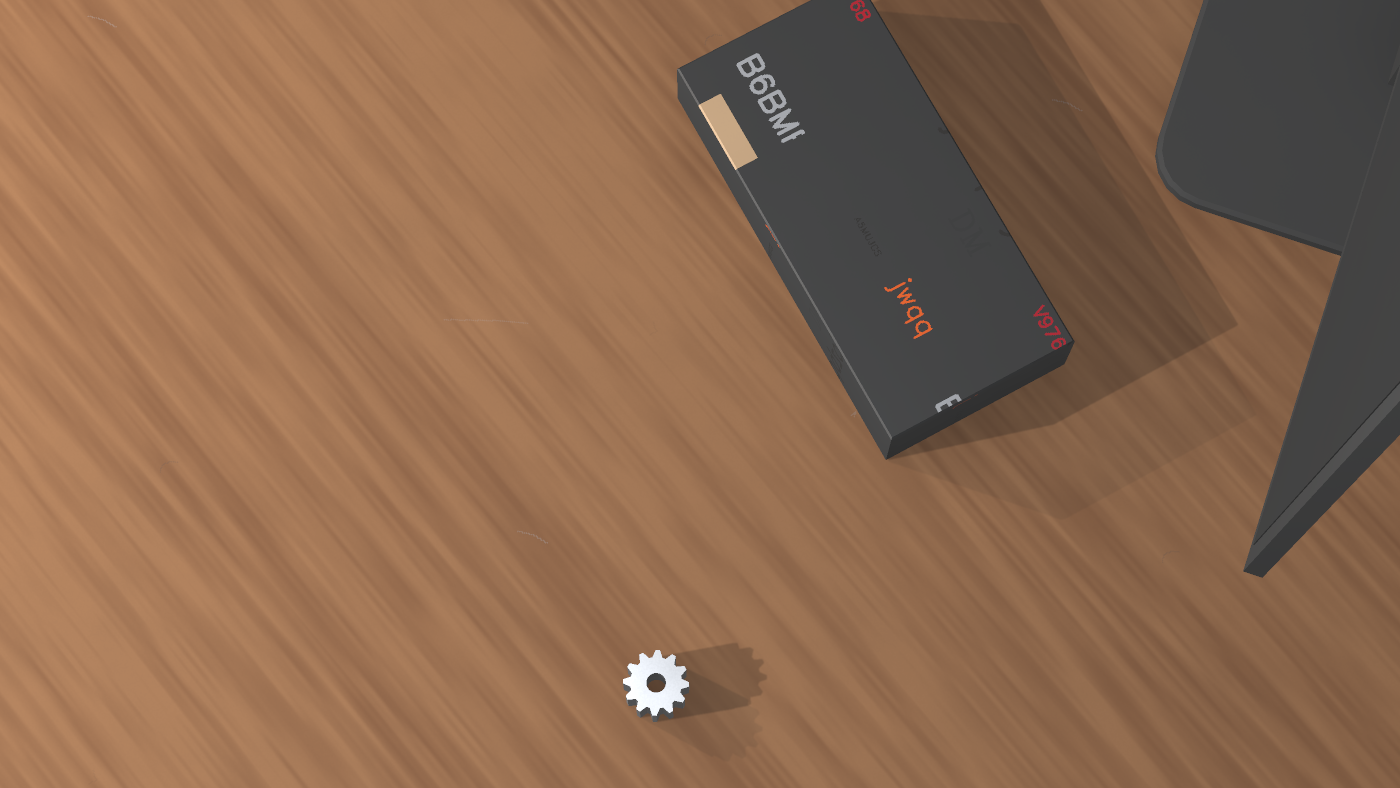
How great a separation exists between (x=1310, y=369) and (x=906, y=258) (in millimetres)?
201

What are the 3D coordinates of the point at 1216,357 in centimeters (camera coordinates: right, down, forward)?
(23.1, -1.6, 137.7)

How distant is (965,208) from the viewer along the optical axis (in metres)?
1.351

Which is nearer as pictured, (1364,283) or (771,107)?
(1364,283)

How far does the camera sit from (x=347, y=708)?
1.338 metres

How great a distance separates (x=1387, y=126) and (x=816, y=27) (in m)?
0.266

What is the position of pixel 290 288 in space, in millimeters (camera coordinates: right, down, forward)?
(-184, -47, 1384)

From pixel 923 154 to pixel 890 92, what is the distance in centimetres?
3.2

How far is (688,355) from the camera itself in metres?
1.377

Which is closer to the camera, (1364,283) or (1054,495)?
(1364,283)

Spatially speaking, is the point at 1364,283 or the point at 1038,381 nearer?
the point at 1364,283

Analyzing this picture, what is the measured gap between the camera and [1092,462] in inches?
53.73

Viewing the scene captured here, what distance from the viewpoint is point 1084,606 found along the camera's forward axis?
134.9 cm

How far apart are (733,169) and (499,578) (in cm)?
20.8

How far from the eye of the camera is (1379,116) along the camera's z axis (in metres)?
1.394

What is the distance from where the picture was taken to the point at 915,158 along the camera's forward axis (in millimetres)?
1357

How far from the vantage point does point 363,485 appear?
136.2 centimetres
